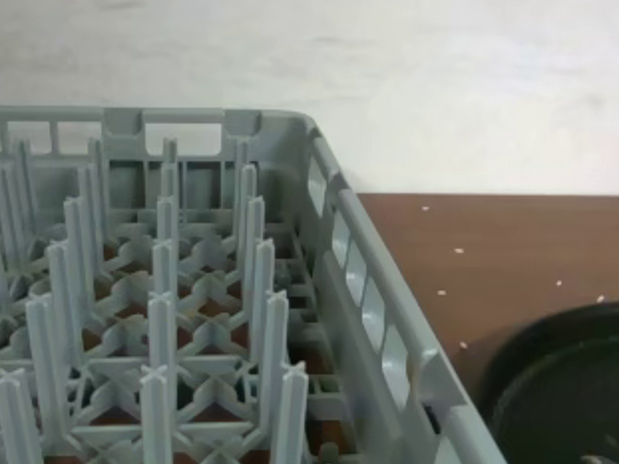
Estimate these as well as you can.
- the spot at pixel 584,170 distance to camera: 0.687 m.
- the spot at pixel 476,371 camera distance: 0.408 m.
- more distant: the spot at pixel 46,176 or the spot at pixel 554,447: The spot at pixel 46,176.
